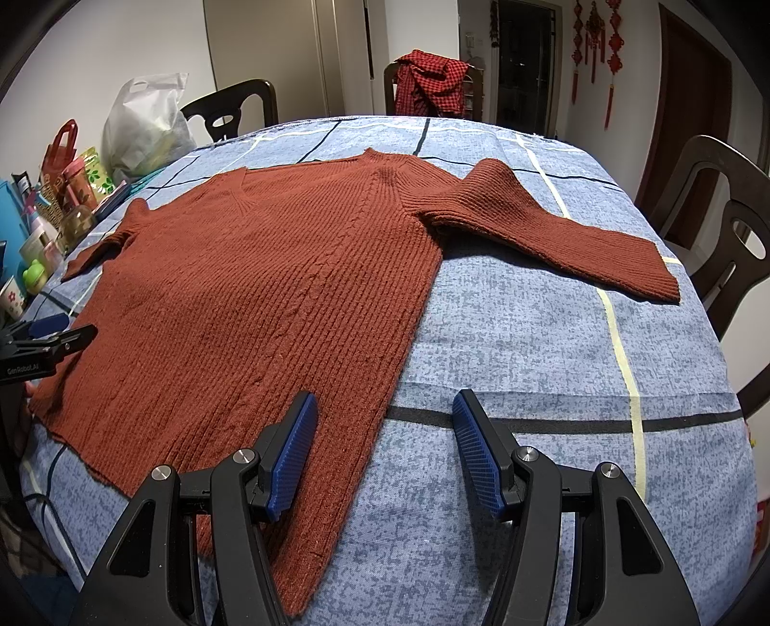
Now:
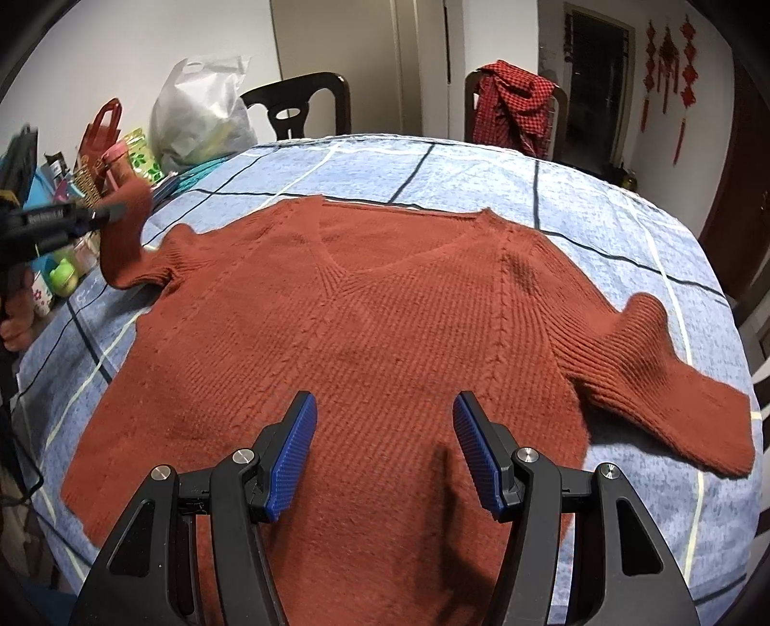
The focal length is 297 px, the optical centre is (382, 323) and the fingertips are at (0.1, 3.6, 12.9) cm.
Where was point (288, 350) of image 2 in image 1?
[212, 244]
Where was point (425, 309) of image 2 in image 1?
[309, 206]
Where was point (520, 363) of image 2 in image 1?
[375, 216]
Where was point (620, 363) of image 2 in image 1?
[460, 198]
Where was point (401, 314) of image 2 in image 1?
[291, 212]
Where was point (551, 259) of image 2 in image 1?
[417, 168]
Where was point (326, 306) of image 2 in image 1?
[240, 219]
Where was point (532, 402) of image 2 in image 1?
[382, 232]
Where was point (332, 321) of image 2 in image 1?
[243, 225]
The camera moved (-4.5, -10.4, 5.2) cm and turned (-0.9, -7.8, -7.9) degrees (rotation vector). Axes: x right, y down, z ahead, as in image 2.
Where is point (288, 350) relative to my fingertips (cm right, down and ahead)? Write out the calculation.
Match in image 1: (212, 244)
Lens distortion: too large to triangulate
Depth by eye ≈ 17.8 cm
Right of the camera ≈ -5.8 cm
Down from the camera ≈ 1.7 cm
From the fingertips = (right, down, depth) − fingertips = (-5.8, 1.7, 17.8) − (0.1, 3.6, 12.9) = (-5.9, -1.9, 4.9) cm
Is that point where the fingertips would close? no
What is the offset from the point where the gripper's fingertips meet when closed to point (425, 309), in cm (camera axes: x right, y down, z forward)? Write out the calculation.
Match in image 1: (309, 206)
Lens distortion: too large to triangulate
Depth by eye ≈ 19.4 cm
Right of the camera = (x − centre x) × depth ÷ focal length = (425 − 382) × 19.4 ÷ 297 = 2.8 cm
Down from the camera = (y − centre y) × depth ÷ focal length = (309 − 323) × 19.4 ÷ 297 = -0.9 cm
From the fingertips = (right, down, depth) − fingertips = (2.8, -0.9, 19.4) − (0.1, 3.6, 12.9) = (2.7, -4.5, 6.5) cm
Is that point where the fingertips would close? no
